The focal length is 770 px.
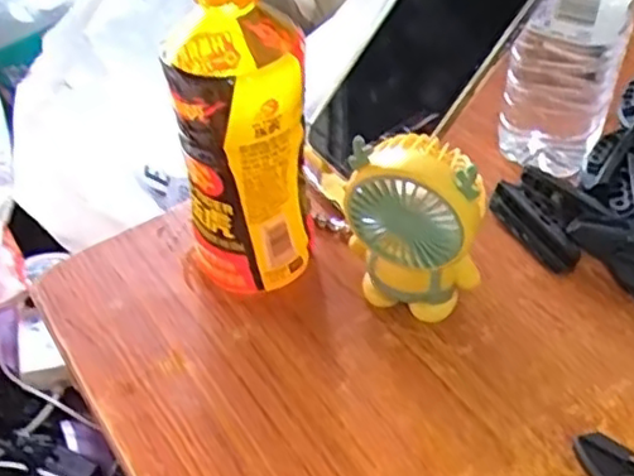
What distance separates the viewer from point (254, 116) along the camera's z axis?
0.360 metres

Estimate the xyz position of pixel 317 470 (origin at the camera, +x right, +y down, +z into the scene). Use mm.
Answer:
(0, 113, 376)

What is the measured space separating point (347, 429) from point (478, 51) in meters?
0.214

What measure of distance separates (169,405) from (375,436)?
0.358ft

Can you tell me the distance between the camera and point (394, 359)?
1.372ft

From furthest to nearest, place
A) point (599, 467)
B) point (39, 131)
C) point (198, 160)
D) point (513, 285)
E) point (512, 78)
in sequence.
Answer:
point (39, 131)
point (512, 78)
point (513, 285)
point (198, 160)
point (599, 467)

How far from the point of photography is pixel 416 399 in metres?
0.399

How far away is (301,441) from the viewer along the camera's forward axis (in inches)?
15.23

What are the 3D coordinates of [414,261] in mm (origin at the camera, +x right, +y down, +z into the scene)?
(51, 12, 402)

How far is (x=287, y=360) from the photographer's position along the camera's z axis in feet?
1.371

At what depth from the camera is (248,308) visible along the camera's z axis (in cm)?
44.6

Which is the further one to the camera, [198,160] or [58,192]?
[58,192]

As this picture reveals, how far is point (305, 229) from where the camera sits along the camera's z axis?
439mm

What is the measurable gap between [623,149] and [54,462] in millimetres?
537

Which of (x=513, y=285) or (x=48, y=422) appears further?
(x=48, y=422)

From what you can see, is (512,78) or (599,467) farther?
(512,78)

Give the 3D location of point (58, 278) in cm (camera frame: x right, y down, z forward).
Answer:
(-15.4, 2.4, 45.2)

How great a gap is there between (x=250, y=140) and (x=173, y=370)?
137 millimetres

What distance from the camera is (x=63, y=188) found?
825 mm

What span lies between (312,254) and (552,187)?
165 millimetres

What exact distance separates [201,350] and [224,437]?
5.4 cm

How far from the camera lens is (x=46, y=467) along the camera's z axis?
684 mm

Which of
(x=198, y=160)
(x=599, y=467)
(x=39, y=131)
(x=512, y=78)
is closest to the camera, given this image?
(x=599, y=467)
